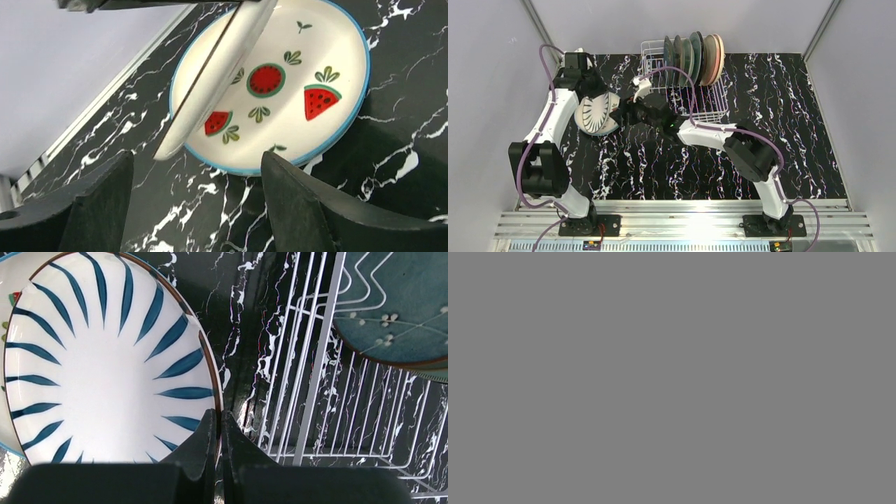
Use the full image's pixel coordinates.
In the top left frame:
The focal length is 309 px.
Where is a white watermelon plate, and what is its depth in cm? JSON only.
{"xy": [299, 77], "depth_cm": 30.1}
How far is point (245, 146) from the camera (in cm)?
29.7
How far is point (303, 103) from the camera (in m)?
0.29
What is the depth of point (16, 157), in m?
0.53
